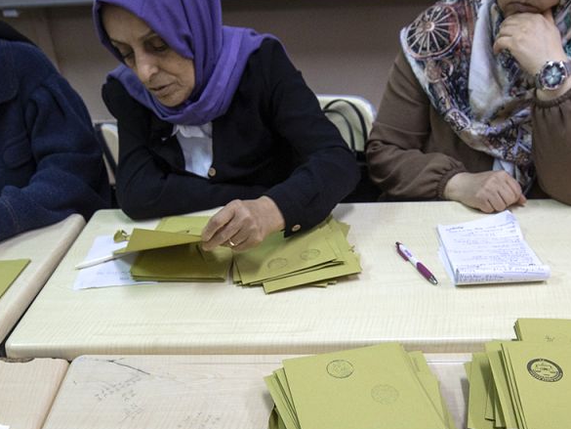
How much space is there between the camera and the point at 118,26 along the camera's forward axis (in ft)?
4.17

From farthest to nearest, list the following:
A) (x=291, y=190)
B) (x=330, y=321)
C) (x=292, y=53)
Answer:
(x=292, y=53) > (x=291, y=190) > (x=330, y=321)

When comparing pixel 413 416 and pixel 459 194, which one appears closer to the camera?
pixel 413 416

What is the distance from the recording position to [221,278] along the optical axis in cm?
117

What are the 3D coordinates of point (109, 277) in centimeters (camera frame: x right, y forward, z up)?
(-36, 121, -13)

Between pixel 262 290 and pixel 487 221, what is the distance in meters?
0.54

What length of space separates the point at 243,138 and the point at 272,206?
0.33 metres

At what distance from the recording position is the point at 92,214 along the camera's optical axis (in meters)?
1.59

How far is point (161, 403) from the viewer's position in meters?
0.89

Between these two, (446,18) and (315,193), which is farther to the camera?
(446,18)

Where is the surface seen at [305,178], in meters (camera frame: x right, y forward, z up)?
(0.05, 1.29, 0.07)

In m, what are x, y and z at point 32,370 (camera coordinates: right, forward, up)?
(-0.43, 0.97, -0.27)

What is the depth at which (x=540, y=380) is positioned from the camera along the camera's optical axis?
0.76 meters

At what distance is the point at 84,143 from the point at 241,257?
0.67 metres

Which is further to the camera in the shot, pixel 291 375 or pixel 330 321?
pixel 330 321

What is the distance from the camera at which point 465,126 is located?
1575mm

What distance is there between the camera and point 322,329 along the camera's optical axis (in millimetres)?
1006

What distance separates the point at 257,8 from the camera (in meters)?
2.55

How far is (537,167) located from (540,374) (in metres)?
0.74

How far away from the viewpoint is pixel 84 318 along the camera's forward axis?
42.9 inches

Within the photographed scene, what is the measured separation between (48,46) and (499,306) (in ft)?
7.70

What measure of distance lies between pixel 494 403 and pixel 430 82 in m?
1.02

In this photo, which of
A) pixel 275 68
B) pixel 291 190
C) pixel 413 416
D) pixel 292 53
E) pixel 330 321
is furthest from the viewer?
pixel 292 53
